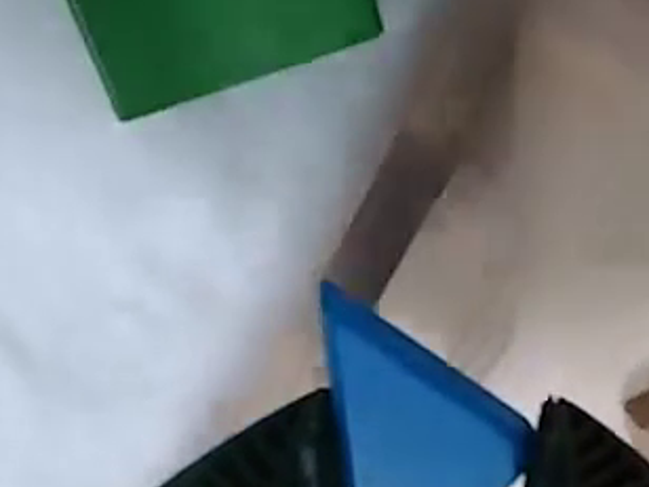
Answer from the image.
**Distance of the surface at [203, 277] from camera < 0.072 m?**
No.

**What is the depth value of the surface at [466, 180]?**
0.134 m.

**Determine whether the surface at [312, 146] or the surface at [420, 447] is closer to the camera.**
The surface at [420, 447].

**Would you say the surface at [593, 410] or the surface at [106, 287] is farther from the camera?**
The surface at [593, 410].

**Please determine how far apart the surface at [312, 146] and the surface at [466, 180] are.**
0.022 m.

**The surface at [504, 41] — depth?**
0.125 m.

